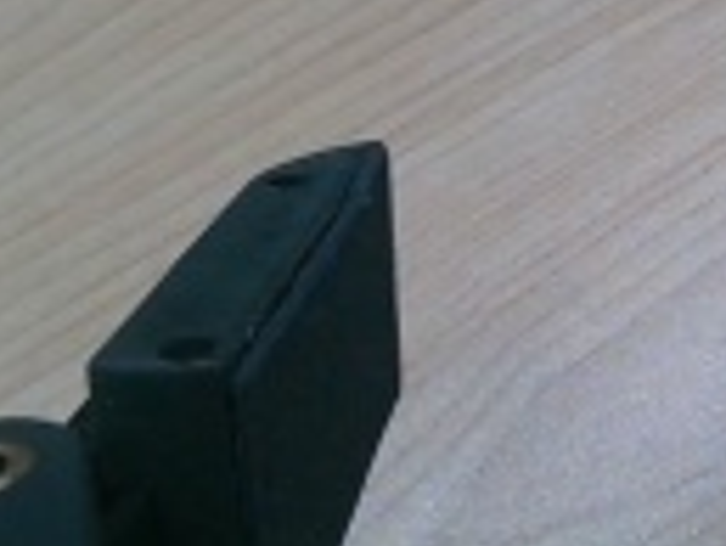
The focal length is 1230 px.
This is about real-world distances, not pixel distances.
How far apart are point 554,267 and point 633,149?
23mm

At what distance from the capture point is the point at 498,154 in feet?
0.586

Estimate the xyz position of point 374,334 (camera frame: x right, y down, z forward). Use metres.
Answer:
(0.001, 0.005, 0.101)

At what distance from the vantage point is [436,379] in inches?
6.24

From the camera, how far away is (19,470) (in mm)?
75

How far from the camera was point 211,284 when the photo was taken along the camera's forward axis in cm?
8.4

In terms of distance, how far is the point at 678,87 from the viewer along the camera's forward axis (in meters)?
0.179

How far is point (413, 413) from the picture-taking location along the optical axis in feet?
0.513

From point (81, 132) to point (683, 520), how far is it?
111mm

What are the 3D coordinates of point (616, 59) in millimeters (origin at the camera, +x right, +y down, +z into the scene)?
(39, -33, 185)

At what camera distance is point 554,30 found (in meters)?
0.191

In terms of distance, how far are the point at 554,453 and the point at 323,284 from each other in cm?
6.9

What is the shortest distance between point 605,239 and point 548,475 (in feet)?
0.117

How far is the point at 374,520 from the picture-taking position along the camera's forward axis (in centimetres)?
14.9

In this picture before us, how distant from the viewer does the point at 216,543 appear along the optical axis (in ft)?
0.252

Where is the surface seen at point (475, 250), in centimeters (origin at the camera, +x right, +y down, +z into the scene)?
(1.6, -0.3, 16.9)
